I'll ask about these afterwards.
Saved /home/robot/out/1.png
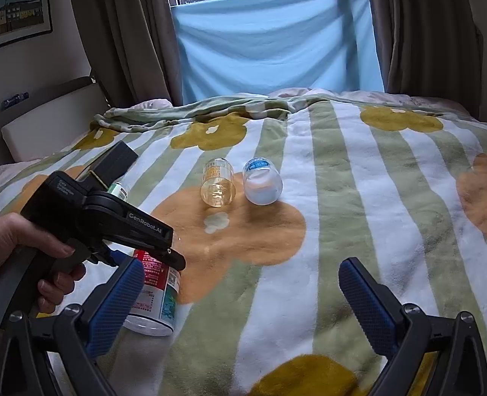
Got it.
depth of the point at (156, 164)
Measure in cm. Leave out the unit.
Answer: 59.1
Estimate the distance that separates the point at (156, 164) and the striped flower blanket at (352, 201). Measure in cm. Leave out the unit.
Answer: 48.7
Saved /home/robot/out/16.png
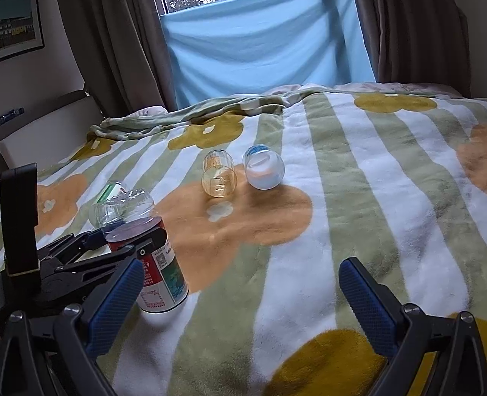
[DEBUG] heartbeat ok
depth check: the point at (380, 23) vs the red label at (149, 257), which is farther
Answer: point at (380, 23)
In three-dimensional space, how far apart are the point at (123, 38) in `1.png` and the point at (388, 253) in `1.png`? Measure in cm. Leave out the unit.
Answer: 134.4
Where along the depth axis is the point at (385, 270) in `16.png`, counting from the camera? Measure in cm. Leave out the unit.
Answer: 19.1
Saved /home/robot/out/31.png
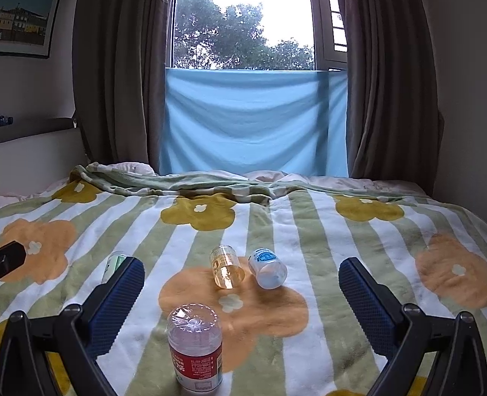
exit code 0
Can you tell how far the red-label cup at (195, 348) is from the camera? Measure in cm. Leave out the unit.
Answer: 20.7
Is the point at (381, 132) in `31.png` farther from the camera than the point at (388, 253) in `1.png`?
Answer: yes
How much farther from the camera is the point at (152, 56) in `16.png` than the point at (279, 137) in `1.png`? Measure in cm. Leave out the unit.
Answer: 39.2
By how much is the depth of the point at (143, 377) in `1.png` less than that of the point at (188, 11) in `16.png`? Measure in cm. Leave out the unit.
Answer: 76.8
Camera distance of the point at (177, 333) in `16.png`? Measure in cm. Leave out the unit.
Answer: 19.5
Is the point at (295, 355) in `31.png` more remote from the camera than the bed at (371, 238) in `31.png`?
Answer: no
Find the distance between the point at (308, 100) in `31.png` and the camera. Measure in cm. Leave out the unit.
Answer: 118.9
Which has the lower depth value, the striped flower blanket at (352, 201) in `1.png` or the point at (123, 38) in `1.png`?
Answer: striped flower blanket at (352, 201) in `1.png`
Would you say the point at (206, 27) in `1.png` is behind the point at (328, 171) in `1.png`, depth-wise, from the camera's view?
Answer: yes
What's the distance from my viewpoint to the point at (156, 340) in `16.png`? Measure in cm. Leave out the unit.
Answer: 19.1
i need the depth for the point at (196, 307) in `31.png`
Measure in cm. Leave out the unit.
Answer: 24.9
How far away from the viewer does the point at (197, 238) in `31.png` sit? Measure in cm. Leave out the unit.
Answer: 60.8
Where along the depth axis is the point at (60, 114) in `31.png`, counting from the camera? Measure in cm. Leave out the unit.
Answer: 99.6
